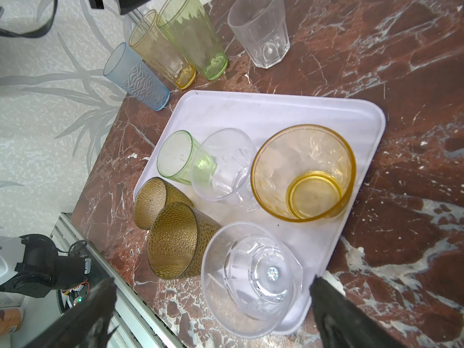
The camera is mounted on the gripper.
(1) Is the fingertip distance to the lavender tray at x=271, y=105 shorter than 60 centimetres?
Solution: yes
